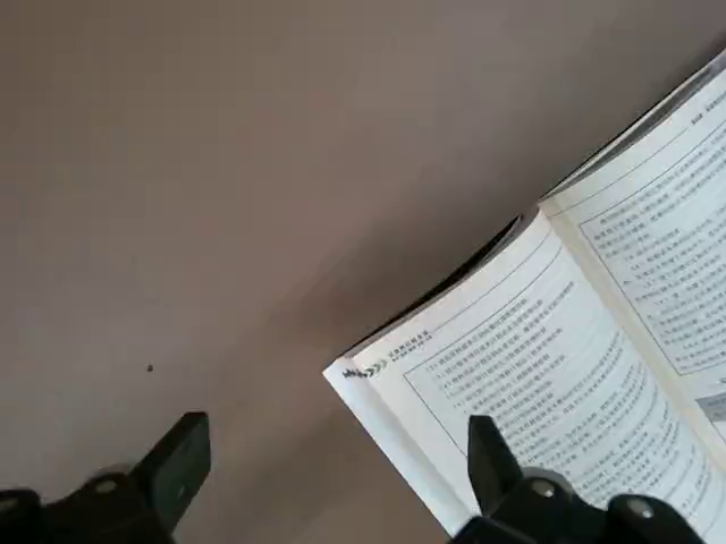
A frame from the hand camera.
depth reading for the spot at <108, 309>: 243 mm
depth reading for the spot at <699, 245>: 262 mm
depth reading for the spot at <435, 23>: 257 mm
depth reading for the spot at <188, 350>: 251 mm
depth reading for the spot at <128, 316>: 245 mm
